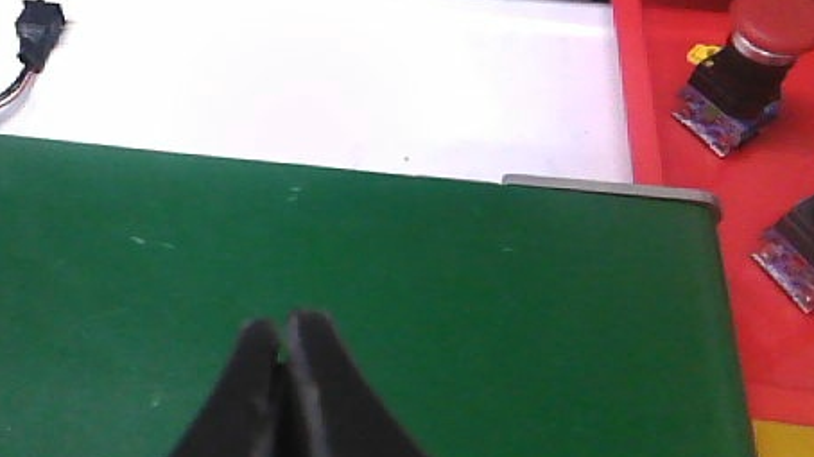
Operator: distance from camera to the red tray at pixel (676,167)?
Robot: 40.9 cm
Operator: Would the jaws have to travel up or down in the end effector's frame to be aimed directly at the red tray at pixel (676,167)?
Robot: down
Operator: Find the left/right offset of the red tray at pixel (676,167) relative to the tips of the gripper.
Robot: 17.9 cm right
